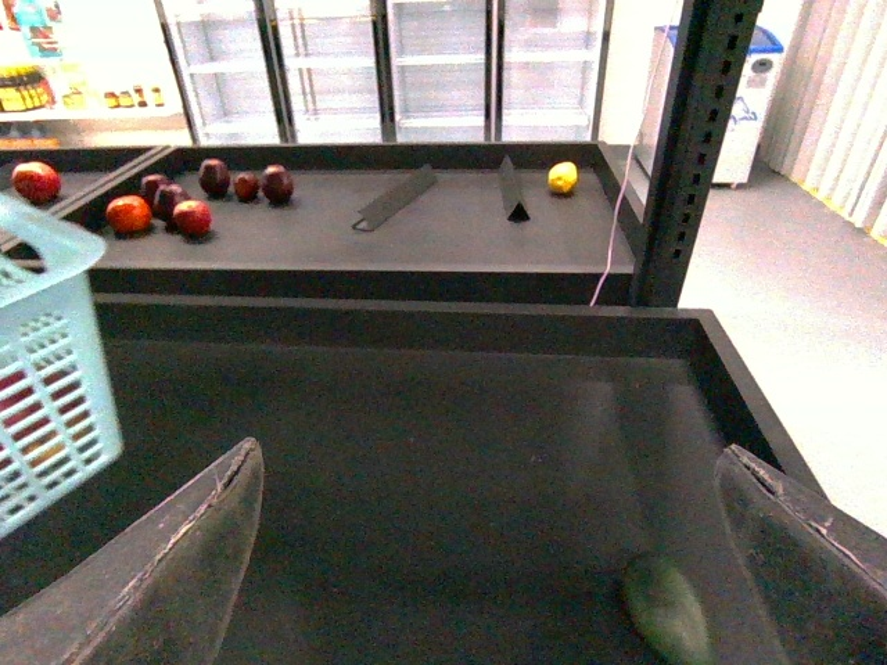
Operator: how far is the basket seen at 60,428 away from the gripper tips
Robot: Around 40.7 cm.
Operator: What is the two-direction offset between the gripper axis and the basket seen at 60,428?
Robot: 28.3 cm left / 18.1 cm down.
